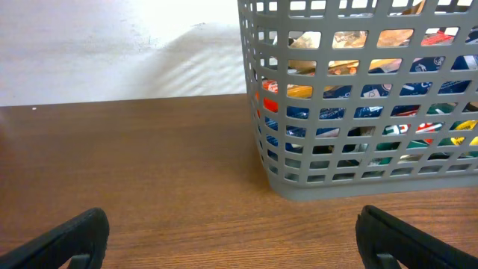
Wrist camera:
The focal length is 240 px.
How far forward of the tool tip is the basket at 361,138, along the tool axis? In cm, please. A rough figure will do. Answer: 15
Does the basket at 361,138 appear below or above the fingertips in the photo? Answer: above
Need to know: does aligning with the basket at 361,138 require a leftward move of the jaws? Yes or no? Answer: no
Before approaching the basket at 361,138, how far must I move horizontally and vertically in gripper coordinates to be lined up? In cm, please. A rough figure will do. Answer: 12 right; 4 down
